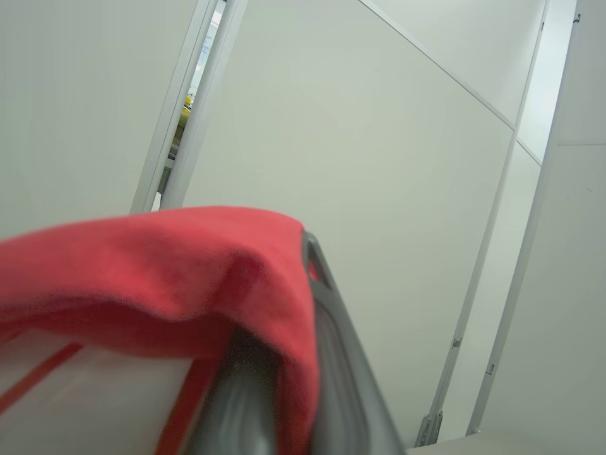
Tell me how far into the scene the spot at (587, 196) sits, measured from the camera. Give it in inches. ~35.8 inches
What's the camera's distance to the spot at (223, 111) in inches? ~22.0 inches
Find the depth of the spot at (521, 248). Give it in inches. ~39.2 inches
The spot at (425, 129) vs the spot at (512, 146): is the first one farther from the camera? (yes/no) no
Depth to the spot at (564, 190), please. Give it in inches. ~37.1 inches
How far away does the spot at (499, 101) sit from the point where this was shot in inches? ~39.1 inches
